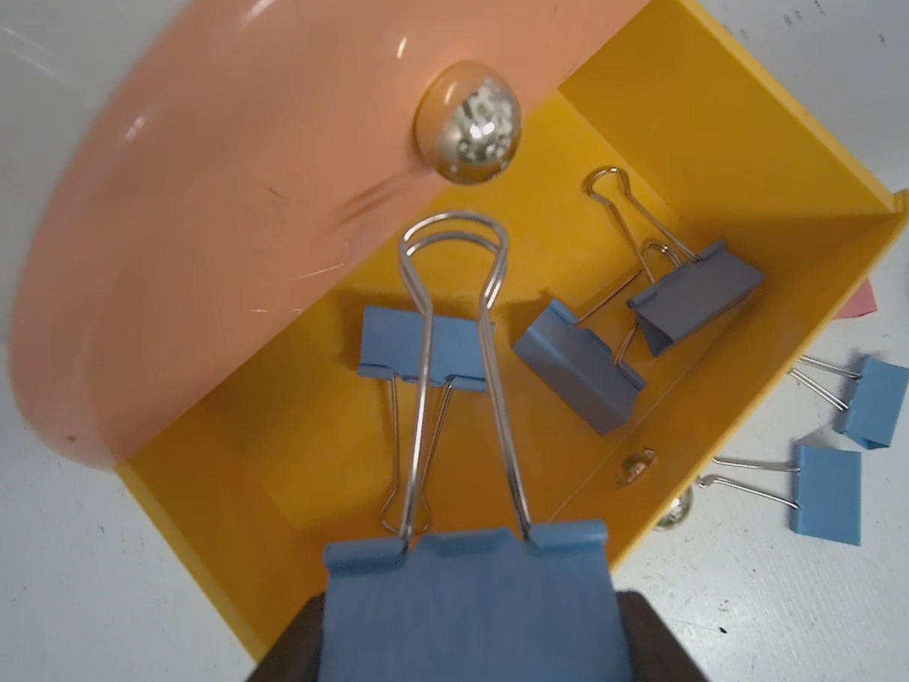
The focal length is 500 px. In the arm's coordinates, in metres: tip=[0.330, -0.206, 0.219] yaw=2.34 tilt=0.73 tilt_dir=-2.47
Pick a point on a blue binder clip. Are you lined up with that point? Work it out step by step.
Blue binder clip: at (467, 623)
Going straight down, the gripper lands at: (453, 607)
Offset right in the image ~ 0.002 m
Offset up in the image ~ -0.002 m
Image right, in the arm's axes = (cos(yaw), sin(yaw)) = (cos(2.34), sin(2.34)) = (-0.696, 0.718)
Image up, in the arm's axes = (-sin(yaw), cos(yaw)) = (-0.718, -0.696)
Move = offset right * image right + offset up * image up = 0.002 * (-0.696, 0.718) + (-0.002) * (-0.718, -0.696) = (0.000, 0.003) m
New position = tip + move = (0.330, -0.206) + (0.000, 0.003) = (0.330, -0.203) m
Distance to move = sqrt(0.000**2 + 0.003**2) = 0.003 m
Lined up (within 0.02 m)? 0.003 < 0.02, so yes
